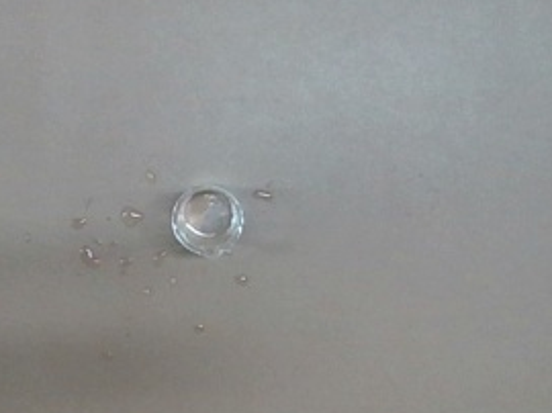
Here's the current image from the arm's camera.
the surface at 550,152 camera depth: 64 cm
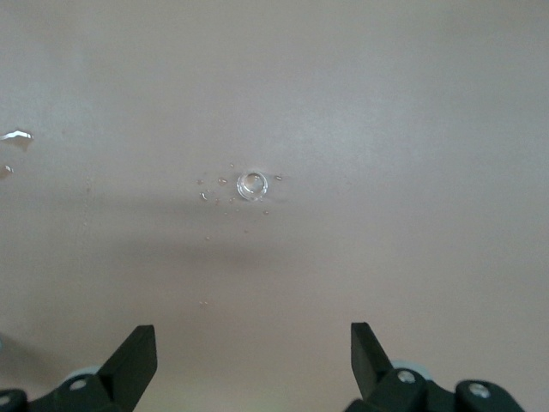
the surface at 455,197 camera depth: 63 cm
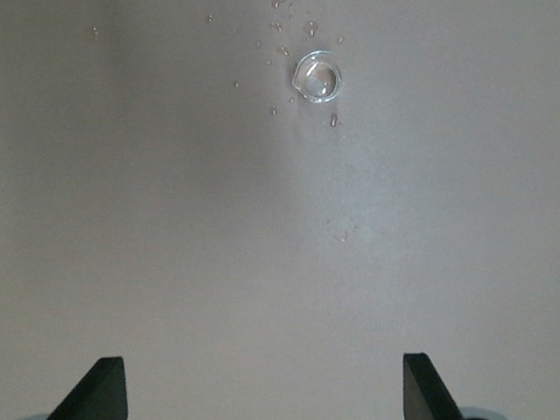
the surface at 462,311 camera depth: 56 cm
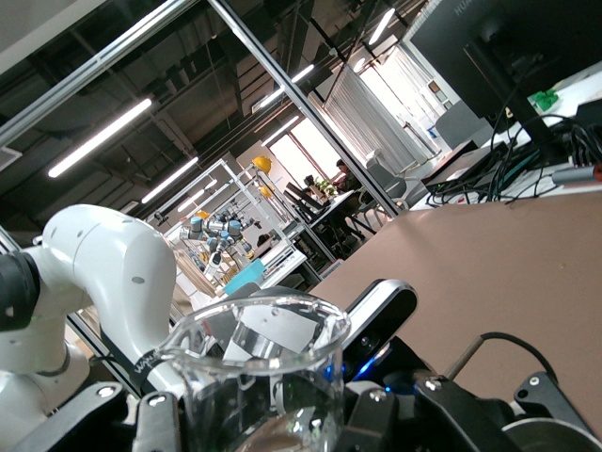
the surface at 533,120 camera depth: 80 cm
